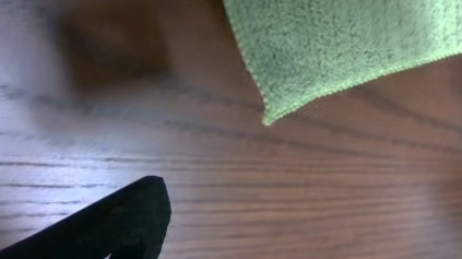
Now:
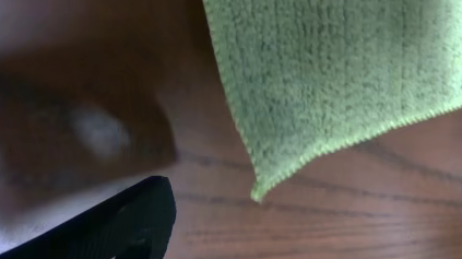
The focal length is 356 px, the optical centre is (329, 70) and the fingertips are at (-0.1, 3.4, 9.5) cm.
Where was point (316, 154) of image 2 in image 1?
[315, 95]
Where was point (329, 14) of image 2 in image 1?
out of view
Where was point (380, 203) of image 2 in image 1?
[381, 145]
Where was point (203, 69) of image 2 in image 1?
[219, 25]
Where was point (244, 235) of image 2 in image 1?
[262, 166]
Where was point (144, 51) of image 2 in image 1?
[173, 10]
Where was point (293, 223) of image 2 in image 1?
[304, 158]
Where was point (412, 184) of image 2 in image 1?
[408, 129]
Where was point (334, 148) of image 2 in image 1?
[331, 90]
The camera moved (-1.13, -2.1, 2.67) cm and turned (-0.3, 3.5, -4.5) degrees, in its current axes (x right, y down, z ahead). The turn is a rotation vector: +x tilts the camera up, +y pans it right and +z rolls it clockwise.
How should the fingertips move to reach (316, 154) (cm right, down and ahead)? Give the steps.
Match in image 1: (315, 95)
Lens distortion: small
With the camera's turn undone = (315, 95) rotated by (0.3, -3.5, 4.5) degrees = (291, 91)
Shift in y = 91 − 154 = -63 px
Pixels from centre = 91 − 70 = 21 px
Depth = (focal length × move down − pixels from centre × move ahead) / shift = (356 × (-2.1) − 21 × 2.67) / (-63) = (-747.6 − 56.07) / (-63) = -803.67 / (-63) = 12.8 cm
Right of the camera = (x − centre x) × depth / focal length = (316 − 329) × 12.8 / 356 = -0.5 cm
Down from the camera = (y − centre y) × depth / focal length = (154 − 70) × 12.8 / 356 = 3.0 cm
From the fingertips = (right, down, depth) − fingertips = (-0.5, 3.0, 12.8) − (-0.1, 3.4, 9.5) = (-0.4, -0.4, 3.3) cm
Between the fingers? no
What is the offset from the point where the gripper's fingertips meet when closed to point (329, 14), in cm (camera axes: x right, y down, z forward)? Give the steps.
Match in image 1: out of view, so can't triangulate
Depth by eye ≈ 11.7 cm
Right of the camera = (x − centre x) × depth / focal length = (329 − 329) × 11.7 / 356 = 0.0 cm
Down from the camera = (y − centre y) × depth / focal length = (14 − 70) × 11.7 / 356 = -1.8 cm
From the fingertips = (right, down, depth) − fingertips = (0.0, -1.8, 11.7) − (-0.1, 3.4, 9.5) = (0.1, -5.2, 2.2) cm
Between the fingers? no
